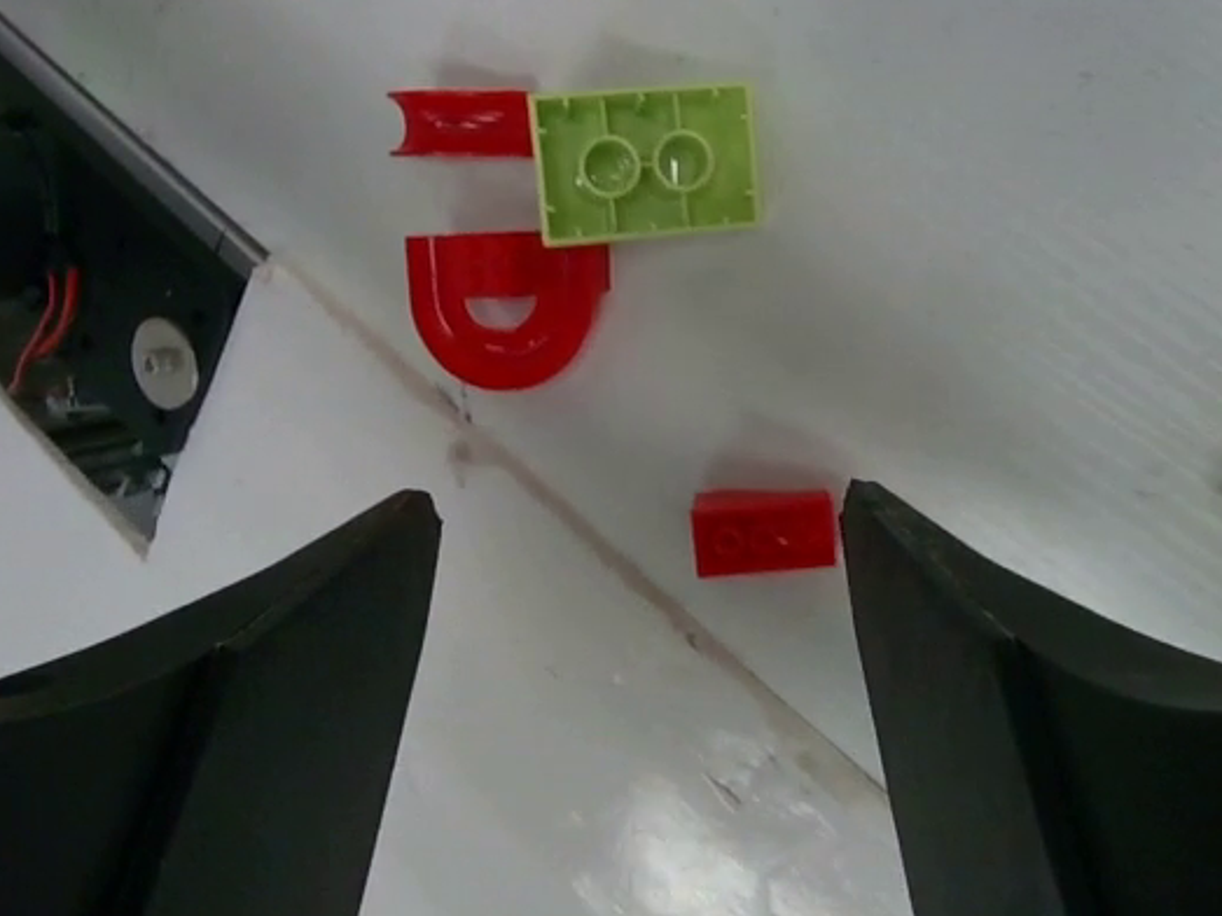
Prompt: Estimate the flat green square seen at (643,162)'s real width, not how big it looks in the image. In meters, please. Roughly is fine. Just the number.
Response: 0.03

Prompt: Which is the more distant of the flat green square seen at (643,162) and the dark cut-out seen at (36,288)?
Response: dark cut-out

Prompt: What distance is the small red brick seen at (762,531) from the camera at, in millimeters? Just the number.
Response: 207

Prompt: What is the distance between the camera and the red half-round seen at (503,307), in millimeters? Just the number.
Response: 232

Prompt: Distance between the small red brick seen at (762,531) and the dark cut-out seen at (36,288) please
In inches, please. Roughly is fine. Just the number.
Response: 10

